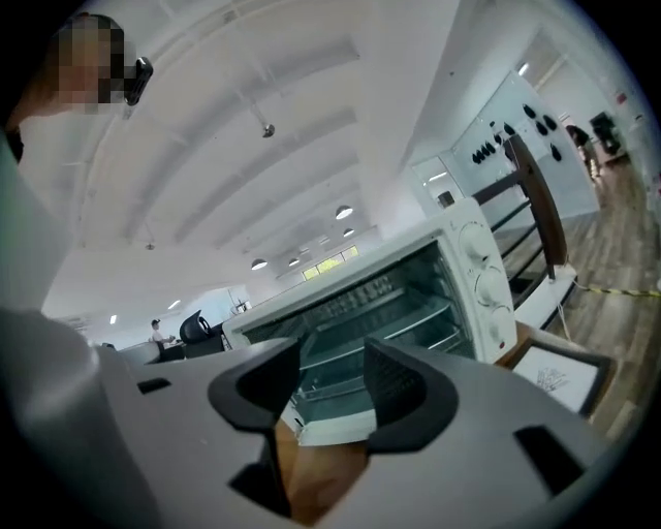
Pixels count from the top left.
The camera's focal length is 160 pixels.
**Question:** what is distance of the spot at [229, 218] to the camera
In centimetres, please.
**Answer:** 383.8 cm

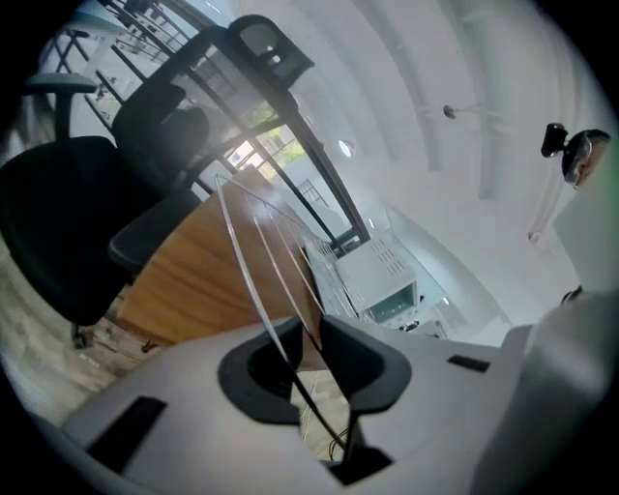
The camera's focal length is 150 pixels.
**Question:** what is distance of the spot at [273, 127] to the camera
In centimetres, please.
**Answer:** 38.6 cm

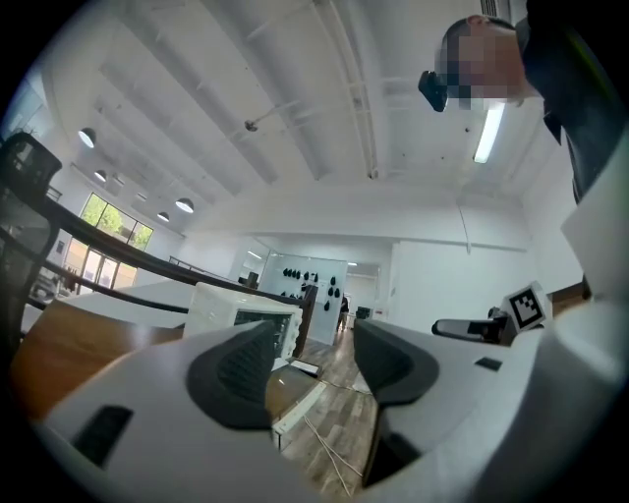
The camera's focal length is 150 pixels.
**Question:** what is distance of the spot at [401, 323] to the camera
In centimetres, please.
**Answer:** 159.6 cm

